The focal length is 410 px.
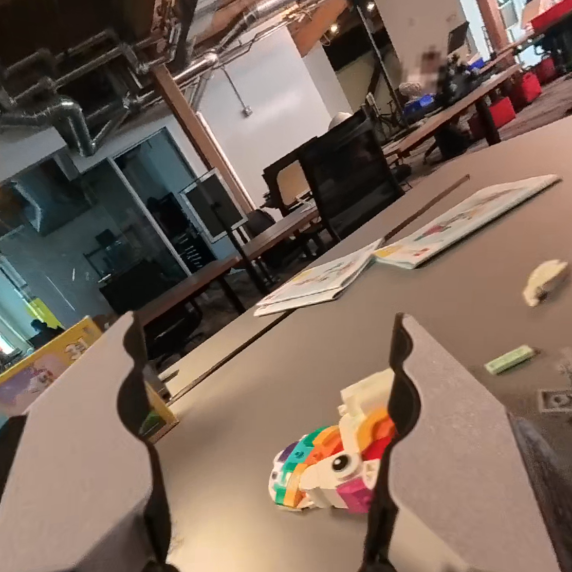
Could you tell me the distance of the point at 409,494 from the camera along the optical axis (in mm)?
67

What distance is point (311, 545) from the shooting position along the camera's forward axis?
18.6 cm

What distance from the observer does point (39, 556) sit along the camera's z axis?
0.055m

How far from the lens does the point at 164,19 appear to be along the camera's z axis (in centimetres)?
477.0

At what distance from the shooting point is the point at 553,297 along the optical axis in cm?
27.4

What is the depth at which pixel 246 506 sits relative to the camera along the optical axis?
239 millimetres

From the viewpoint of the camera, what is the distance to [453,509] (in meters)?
0.065

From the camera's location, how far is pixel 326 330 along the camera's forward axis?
434 millimetres

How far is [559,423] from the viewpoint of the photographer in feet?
0.595
